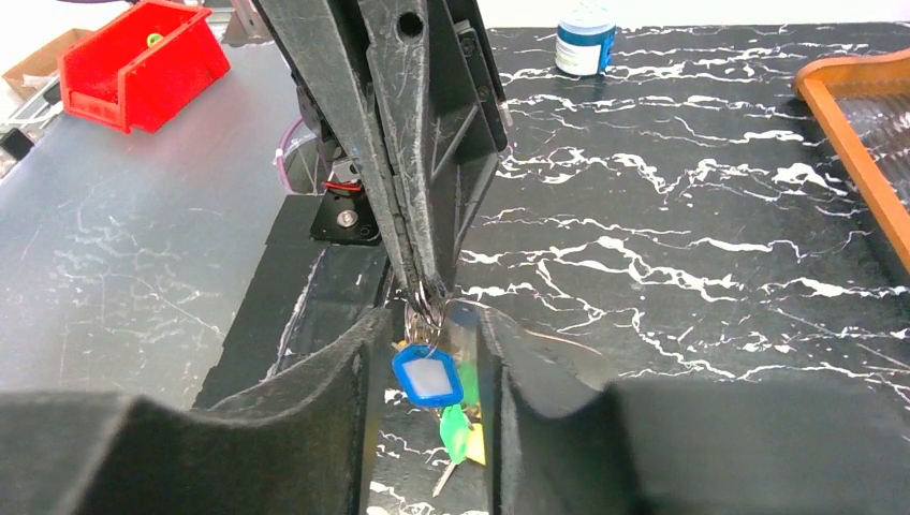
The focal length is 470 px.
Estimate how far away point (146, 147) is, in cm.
55.6
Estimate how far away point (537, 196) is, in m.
0.442
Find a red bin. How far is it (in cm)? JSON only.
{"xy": [149, 61], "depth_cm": 52.8}
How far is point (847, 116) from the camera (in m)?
0.458
